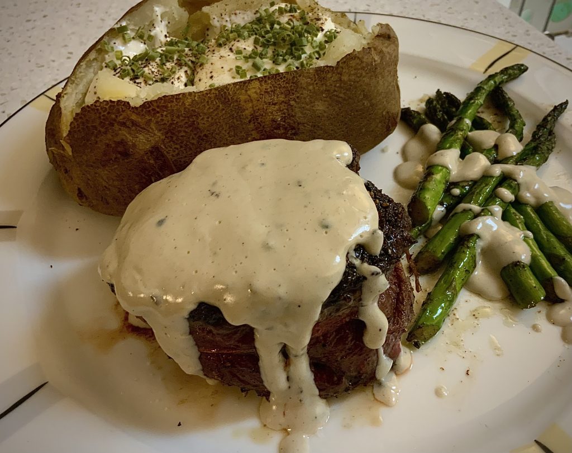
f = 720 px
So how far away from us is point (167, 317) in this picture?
~204 mm
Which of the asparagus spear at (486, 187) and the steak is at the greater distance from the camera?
The asparagus spear
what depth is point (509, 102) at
~305 mm
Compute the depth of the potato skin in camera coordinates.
~252 mm
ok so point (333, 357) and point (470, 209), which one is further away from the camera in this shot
Point (470, 209)
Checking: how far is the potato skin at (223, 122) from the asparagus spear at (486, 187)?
~102 mm
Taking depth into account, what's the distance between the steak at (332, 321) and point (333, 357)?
~15 mm
